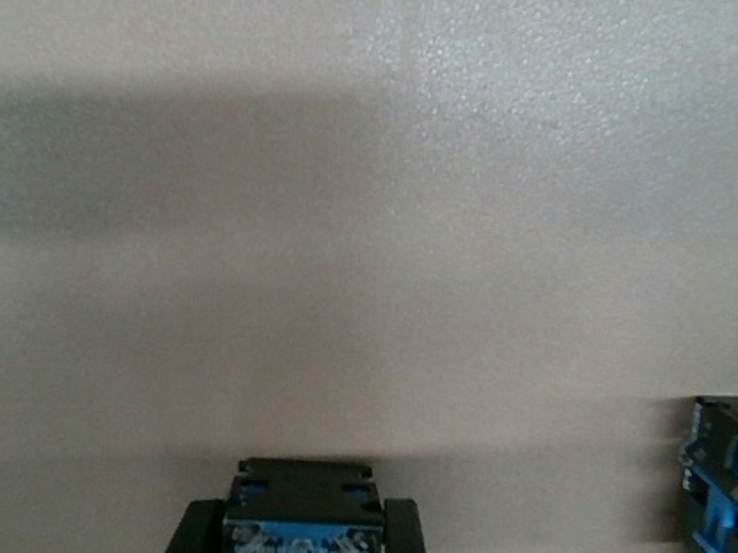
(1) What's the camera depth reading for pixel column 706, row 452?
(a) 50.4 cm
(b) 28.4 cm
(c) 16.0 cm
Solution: c
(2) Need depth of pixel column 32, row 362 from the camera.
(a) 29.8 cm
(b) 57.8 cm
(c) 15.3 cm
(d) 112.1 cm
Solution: c
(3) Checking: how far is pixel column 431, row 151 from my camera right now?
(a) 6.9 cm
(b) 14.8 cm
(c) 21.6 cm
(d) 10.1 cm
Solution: b
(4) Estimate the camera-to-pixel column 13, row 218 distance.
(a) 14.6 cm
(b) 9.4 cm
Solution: a
